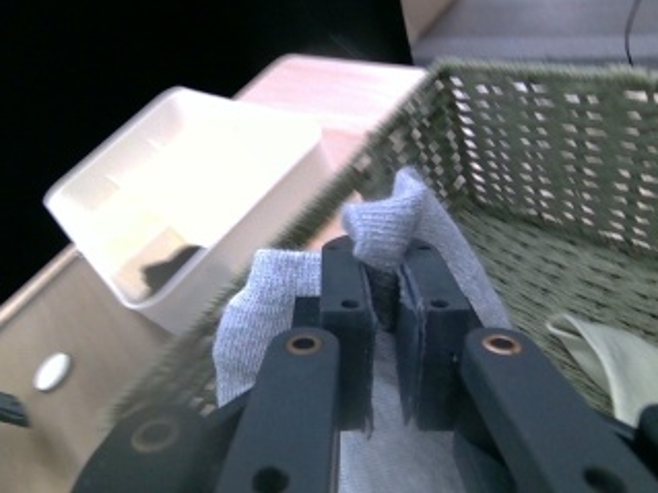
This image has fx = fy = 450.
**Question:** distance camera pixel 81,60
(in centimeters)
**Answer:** ~115.5 cm

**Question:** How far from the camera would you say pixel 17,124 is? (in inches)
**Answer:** ~43.8 in

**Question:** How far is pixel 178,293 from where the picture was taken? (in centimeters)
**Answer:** ~30.7 cm

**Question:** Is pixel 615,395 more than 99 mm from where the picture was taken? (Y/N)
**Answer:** Y

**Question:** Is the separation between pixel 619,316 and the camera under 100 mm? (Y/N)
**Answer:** N

